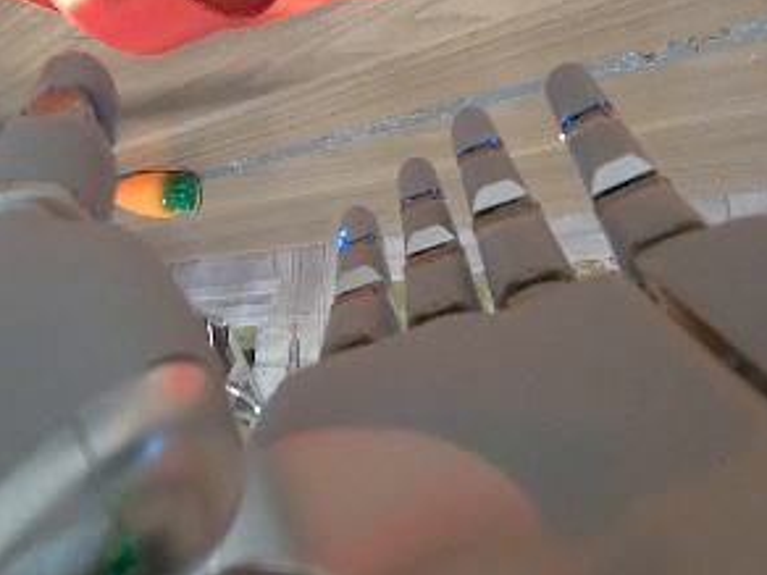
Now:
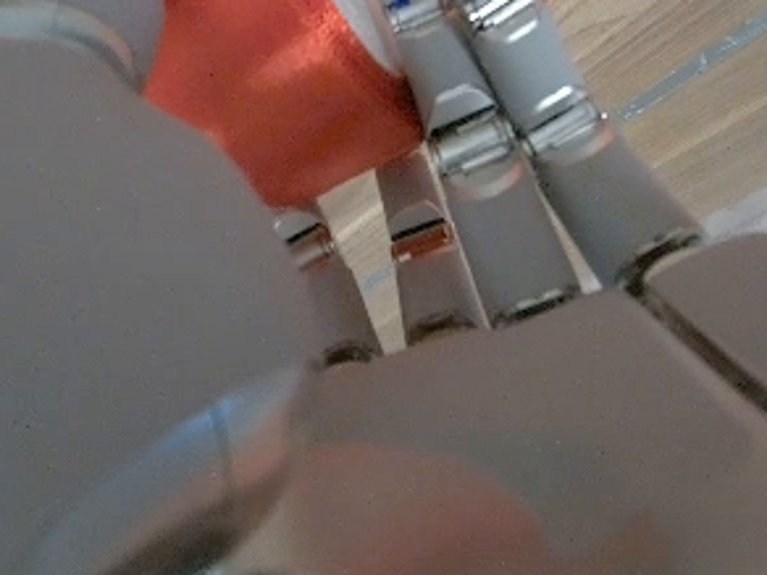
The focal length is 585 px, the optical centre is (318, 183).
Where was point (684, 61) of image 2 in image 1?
[537, 75]
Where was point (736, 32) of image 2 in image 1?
[582, 68]
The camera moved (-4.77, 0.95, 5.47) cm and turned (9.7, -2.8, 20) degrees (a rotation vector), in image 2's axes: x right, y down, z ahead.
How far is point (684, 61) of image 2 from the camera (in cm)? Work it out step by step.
In image 1: (537, 75)
Lens distortion: small, but non-square pixels can throw off triangulation
Depth ~ 26.5 cm
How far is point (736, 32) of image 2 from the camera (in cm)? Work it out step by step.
In image 1: (582, 68)
Lens distortion: small, but non-square pixels can throw off triangulation
Depth ~ 25.7 cm
